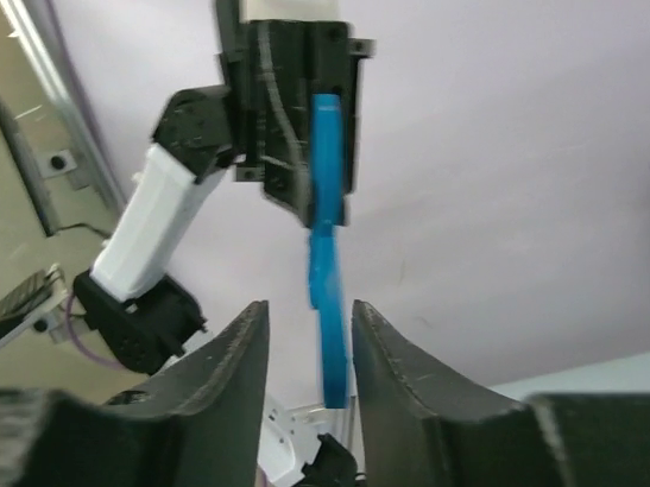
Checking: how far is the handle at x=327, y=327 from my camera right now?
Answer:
~162mm
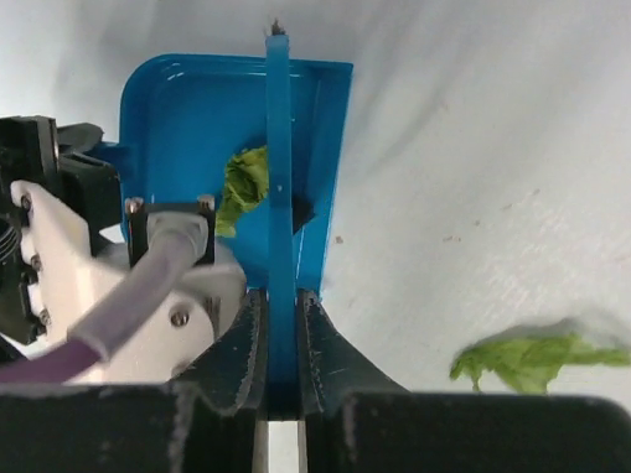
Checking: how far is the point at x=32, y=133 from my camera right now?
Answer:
~140mm
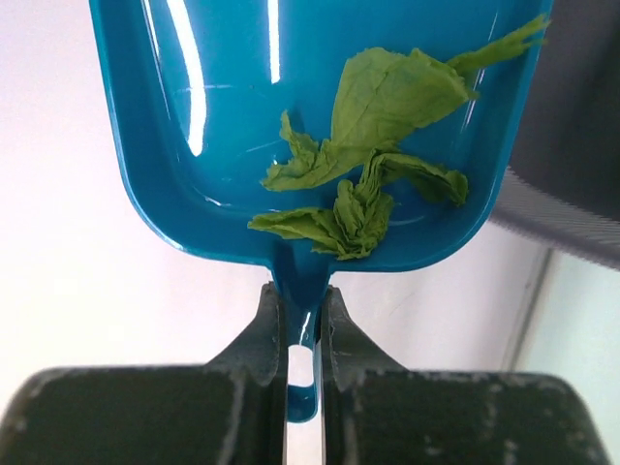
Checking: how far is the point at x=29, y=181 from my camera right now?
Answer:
~241mm
